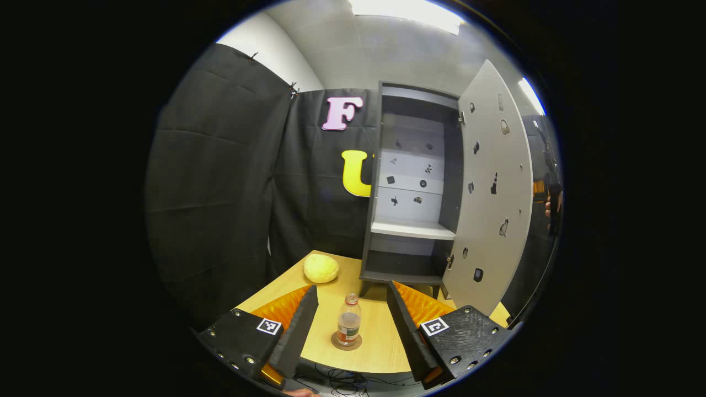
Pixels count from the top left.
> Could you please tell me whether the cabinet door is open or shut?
Wide open
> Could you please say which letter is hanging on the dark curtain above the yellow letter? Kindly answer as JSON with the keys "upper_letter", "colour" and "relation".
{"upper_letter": "F", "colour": "pink", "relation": "above the yellow letter"}
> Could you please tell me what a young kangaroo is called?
A young kangaroo is called a joey.
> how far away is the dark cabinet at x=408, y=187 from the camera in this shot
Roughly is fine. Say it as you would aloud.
eighty-four centimetres
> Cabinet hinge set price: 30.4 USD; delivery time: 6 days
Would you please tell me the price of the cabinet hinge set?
30.4 USD
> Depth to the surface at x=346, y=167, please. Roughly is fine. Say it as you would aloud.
one hundred nine centimetres
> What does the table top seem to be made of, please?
Light wood or wood-effect board
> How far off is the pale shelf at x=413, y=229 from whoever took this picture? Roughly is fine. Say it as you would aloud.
sixty-three centimetres
